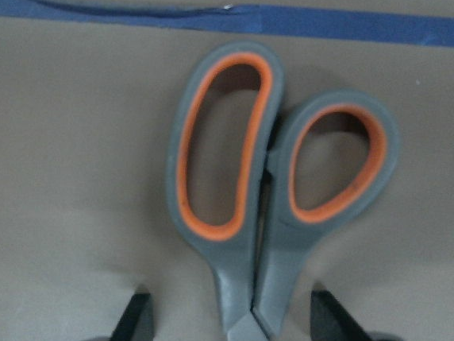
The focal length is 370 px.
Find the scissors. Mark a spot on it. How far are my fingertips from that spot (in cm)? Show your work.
Where the fingertips would meet: pixel (229, 308), depth ≈ 16.0 cm
Scissors: pixel (253, 297), depth ≈ 13.8 cm
Forward = object depth - fingertip depth = 13.8 - 16.0 = -2.2 cm
Right of the fingertips ≈ 0.7 cm
Down from the fingertips ≈ -1.2 cm
Distance = √(forward² + right² + down²) = √((-2.2)² + 0.7² + (-1.2)²) = 2.6 cm
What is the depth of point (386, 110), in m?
0.126
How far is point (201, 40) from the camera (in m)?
0.130
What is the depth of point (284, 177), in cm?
12.7
